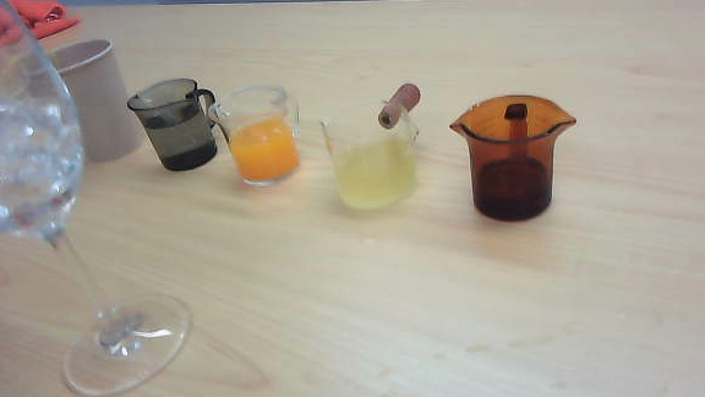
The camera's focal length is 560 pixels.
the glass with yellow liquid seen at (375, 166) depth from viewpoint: 38.1 cm
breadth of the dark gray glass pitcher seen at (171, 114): 6.4 cm
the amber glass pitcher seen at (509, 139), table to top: 6.1 cm
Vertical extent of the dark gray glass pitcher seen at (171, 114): 5.8 cm
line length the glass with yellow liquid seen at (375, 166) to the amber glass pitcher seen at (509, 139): 10.1 cm
